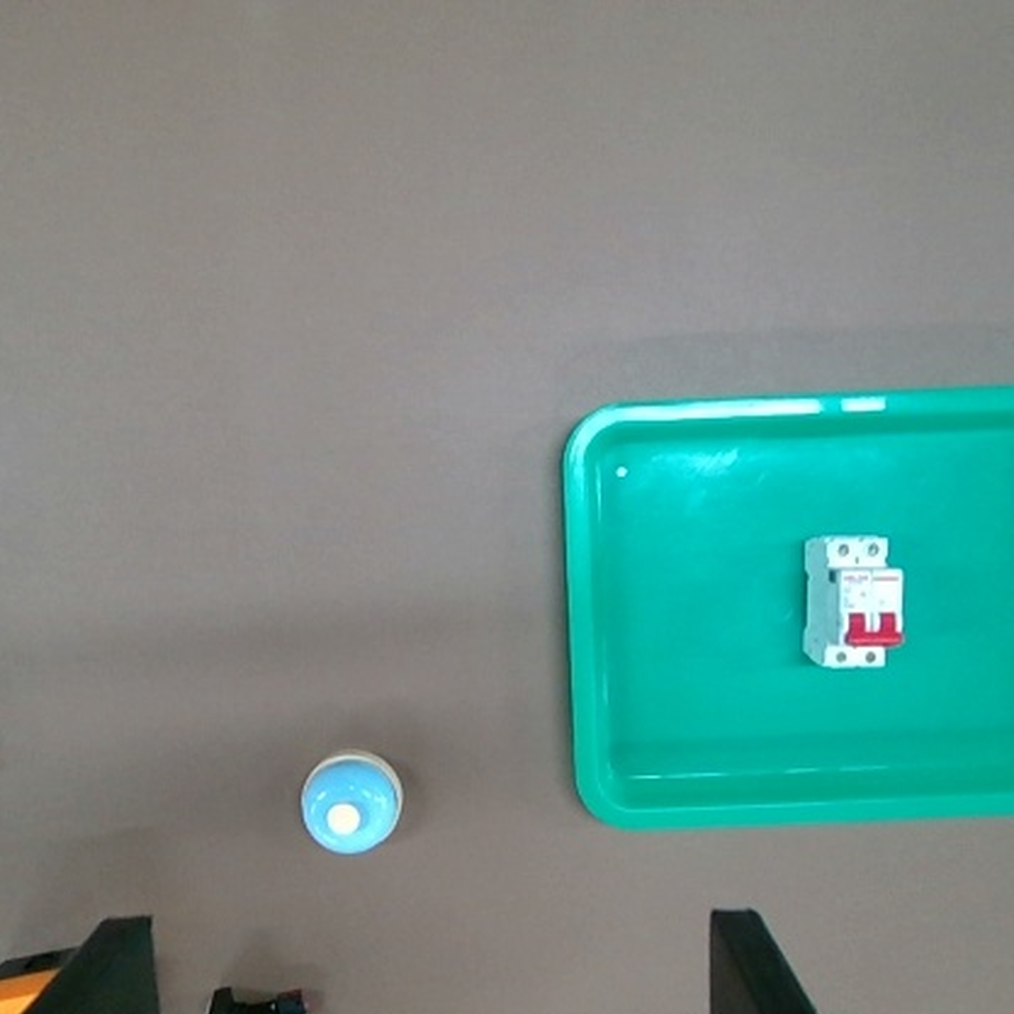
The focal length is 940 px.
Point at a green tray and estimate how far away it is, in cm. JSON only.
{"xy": [708, 723], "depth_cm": 60.8}
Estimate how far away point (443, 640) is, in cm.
60.7
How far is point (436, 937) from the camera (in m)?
0.627
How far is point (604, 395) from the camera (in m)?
0.589
